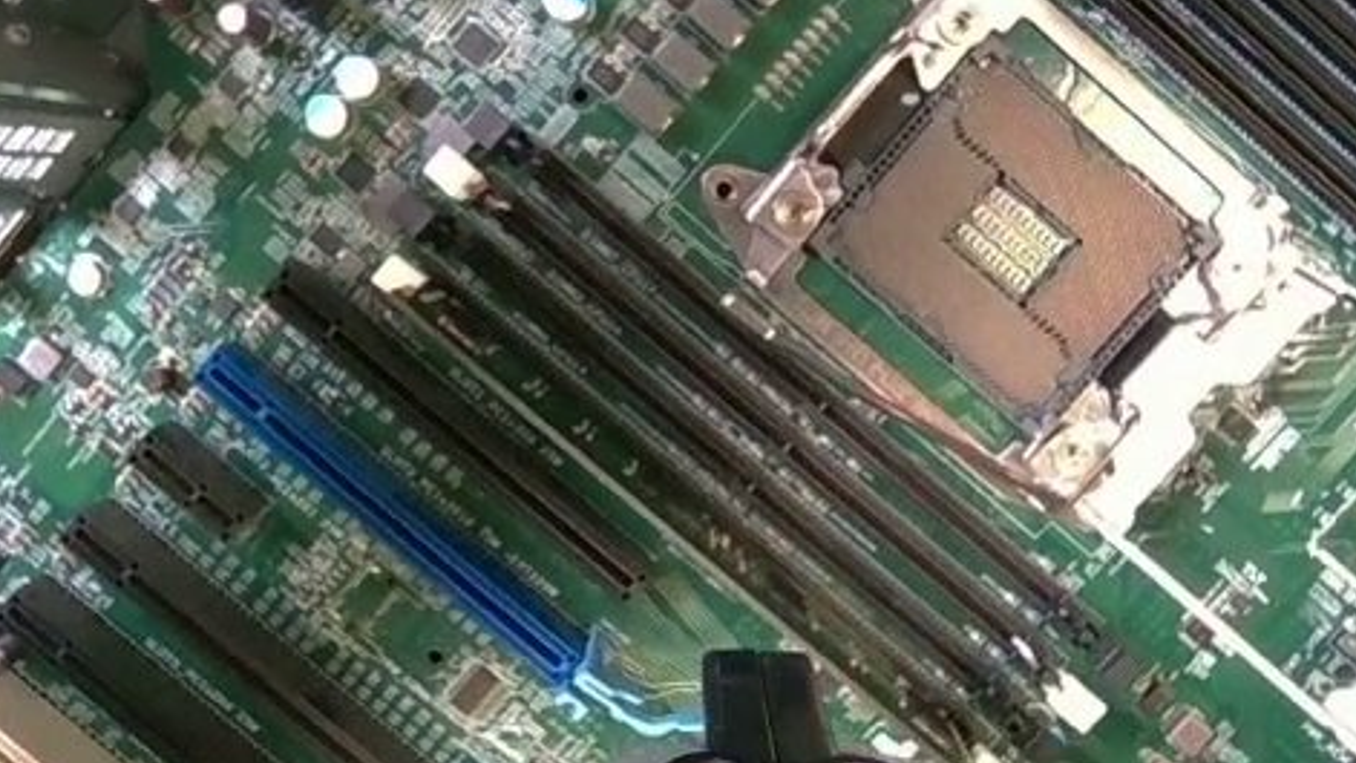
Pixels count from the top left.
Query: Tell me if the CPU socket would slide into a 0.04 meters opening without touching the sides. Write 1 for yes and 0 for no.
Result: 0
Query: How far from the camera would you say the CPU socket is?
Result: Approx. 0.216 meters.
